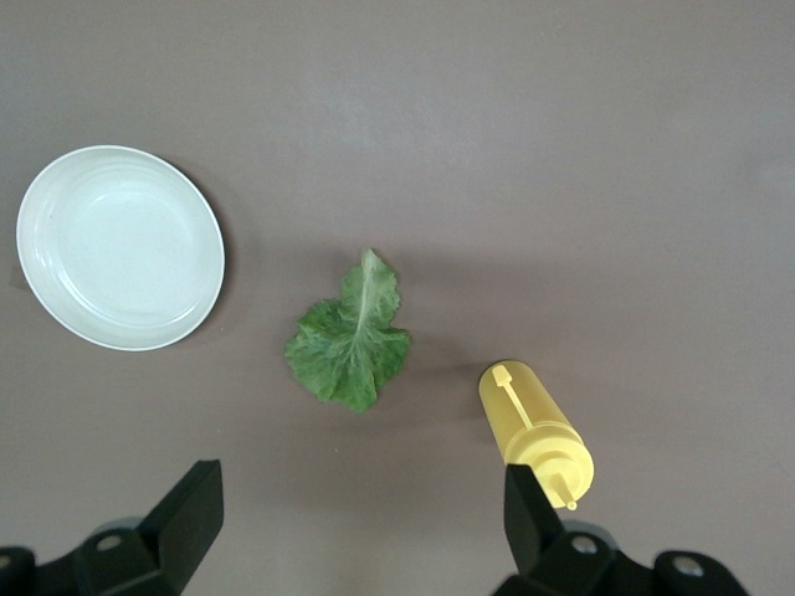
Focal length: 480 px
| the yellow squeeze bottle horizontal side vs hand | right |
